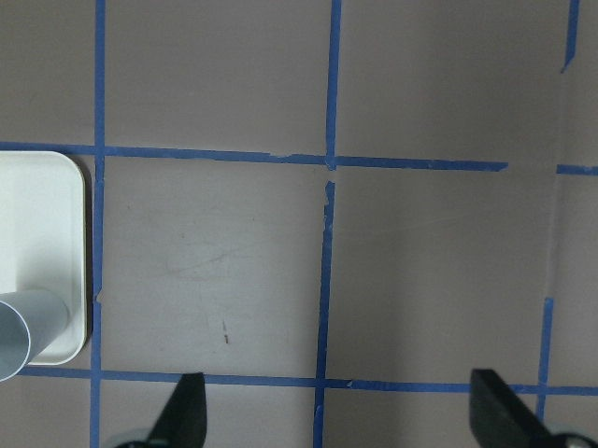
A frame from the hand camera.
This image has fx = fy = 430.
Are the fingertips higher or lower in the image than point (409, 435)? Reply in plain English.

In the image, the fingertips appear higher than point (409, 435).

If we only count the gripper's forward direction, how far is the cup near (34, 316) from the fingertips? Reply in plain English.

The axial distance from the jaws to the cup near (34, 316) is 228 mm.

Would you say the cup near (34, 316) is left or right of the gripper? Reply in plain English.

To grasp the cup near (34, 316), the jaws have to slide left.

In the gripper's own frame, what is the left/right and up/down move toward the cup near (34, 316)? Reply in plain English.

To line the gripper up with the cup near (34, 316) in its own frame, it should move 259 mm left and 52 mm down.

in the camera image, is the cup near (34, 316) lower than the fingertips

No.

